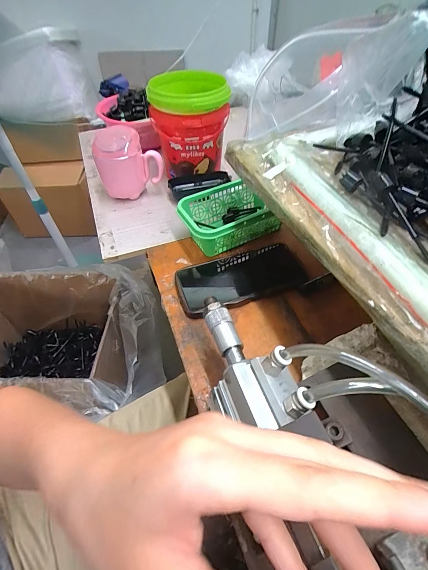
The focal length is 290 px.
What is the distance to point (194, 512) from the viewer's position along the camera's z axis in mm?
97

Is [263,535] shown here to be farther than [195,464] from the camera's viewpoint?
Yes

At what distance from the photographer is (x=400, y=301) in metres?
0.183

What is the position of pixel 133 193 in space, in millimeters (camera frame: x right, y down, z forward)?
(-142, -162, 512)

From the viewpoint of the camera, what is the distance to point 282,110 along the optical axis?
0.533m

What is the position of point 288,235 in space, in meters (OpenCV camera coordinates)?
(0.115, -0.076, 0.443)

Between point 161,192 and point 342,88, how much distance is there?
0.332 metres

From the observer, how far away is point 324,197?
0.824ft

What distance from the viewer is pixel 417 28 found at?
0.222 metres

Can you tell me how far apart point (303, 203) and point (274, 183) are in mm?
47

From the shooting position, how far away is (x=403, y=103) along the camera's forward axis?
0.326 m

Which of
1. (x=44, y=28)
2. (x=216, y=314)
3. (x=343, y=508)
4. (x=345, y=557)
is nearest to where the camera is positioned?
(x=343, y=508)

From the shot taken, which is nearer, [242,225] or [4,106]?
[242,225]

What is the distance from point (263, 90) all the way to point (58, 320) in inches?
33.54

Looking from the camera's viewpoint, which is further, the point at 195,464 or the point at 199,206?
the point at 199,206

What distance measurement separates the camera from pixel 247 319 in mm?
352

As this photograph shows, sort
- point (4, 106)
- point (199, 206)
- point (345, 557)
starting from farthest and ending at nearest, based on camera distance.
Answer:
point (4, 106) > point (199, 206) > point (345, 557)

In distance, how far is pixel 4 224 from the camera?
155.9cm

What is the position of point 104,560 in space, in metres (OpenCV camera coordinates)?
(-0.039, 0.099, 0.104)

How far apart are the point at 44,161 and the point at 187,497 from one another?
1767mm

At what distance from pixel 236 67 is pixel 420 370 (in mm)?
856

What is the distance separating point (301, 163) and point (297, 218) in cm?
7.2

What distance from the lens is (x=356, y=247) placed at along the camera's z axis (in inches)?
8.40
